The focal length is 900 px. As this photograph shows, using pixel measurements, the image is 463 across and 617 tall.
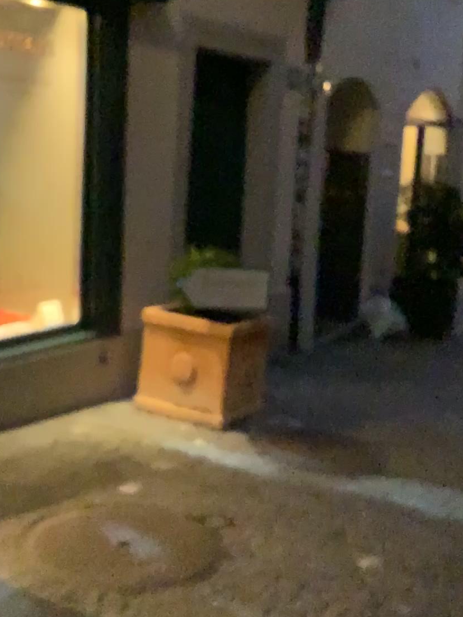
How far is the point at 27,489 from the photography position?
3728mm

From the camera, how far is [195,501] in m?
3.78

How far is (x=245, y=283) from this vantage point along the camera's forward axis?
496 centimetres

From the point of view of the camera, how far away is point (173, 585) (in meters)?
2.97

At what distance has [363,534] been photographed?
139 inches

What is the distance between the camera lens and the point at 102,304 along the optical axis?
4993 mm

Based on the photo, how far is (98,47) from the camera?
4.60 m

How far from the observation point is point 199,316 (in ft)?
16.4

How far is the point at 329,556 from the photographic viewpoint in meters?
3.30
